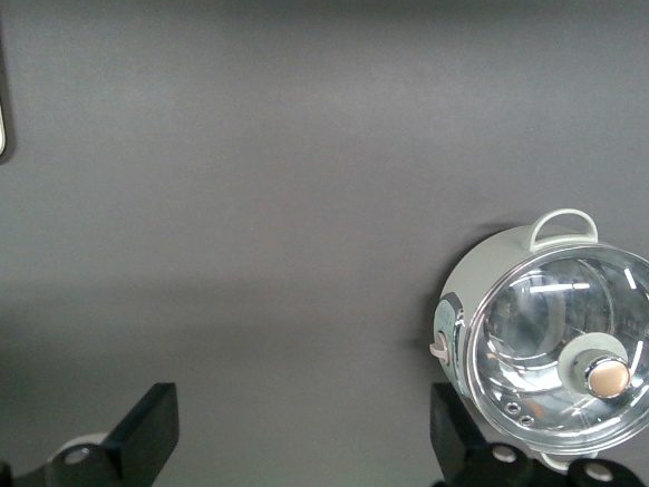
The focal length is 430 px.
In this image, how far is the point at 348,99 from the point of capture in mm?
538

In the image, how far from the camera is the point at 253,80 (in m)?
0.54

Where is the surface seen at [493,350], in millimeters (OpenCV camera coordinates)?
(219, 139, 558)

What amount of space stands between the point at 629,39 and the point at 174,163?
0.58 m

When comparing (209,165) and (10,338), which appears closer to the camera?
(209,165)

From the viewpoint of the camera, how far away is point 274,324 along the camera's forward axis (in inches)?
23.45

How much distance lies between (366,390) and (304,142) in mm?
354

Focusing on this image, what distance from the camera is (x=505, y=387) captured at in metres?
0.49

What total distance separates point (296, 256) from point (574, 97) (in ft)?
1.33

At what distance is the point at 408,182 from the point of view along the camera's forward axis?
556mm

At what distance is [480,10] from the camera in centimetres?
51.6

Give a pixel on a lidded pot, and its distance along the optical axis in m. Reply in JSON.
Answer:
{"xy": [567, 344], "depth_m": 0.431}

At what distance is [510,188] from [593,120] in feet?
0.43

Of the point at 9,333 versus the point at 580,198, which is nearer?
the point at 580,198

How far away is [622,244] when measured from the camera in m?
0.57

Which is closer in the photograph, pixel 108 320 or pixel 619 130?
pixel 619 130

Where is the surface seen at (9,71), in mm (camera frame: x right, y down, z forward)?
(-396, -216, 538)

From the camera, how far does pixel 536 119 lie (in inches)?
21.21
